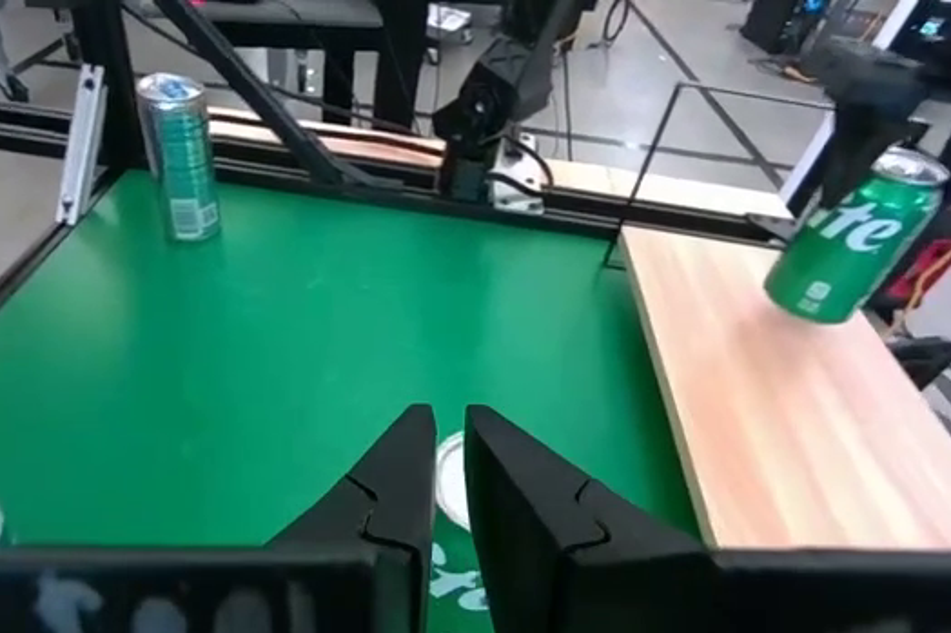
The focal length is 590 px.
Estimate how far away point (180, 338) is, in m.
0.457
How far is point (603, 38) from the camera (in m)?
4.223
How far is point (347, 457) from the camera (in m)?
0.394
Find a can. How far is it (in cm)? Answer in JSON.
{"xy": [855, 234], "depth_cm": 40.3}
